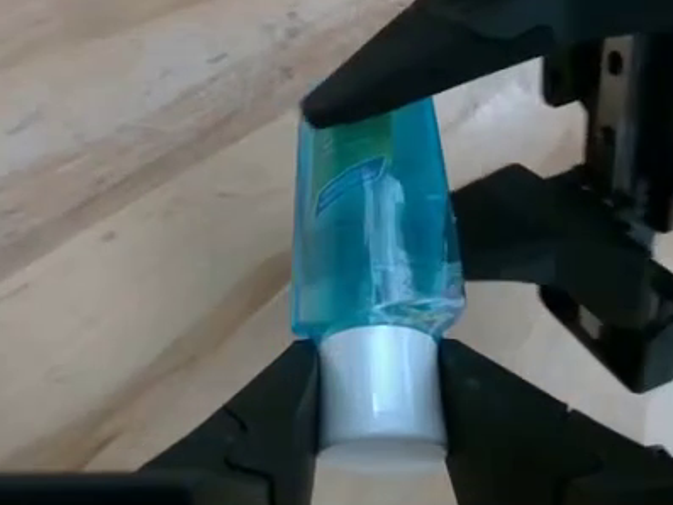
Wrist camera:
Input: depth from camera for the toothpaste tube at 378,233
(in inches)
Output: 4.2 in
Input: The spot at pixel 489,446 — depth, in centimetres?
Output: 7.6 cm
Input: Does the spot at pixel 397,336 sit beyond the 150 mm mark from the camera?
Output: nope
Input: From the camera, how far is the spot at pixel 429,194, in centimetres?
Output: 11.4 cm
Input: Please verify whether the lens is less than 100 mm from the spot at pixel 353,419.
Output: yep
